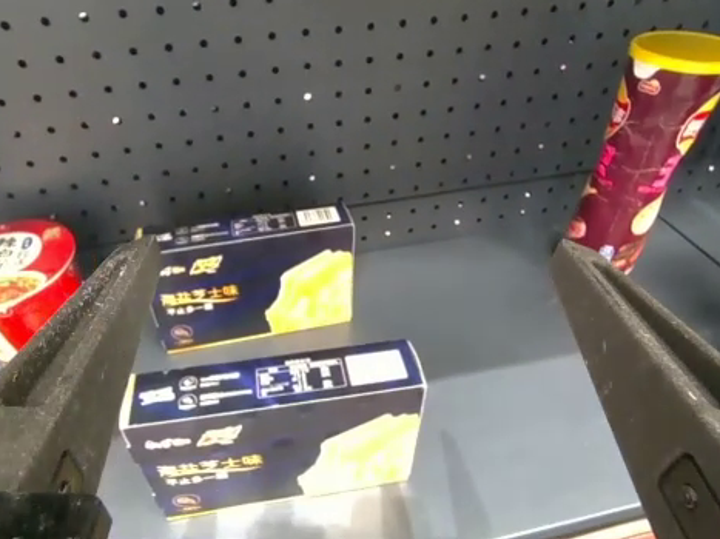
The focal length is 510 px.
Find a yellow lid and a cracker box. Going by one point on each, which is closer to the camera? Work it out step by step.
Yellow lid: pixel (691, 53), depth ≈ 34.6 cm
Cracker box: pixel (290, 425), depth ≈ 26.9 cm
Comparison: 26.9 < 34.6
Closer to the camera: cracker box
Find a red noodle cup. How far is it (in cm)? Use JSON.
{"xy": [2, 279], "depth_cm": 33.4}
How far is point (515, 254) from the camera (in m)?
0.509
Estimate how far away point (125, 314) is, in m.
0.096
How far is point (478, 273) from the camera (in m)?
0.489
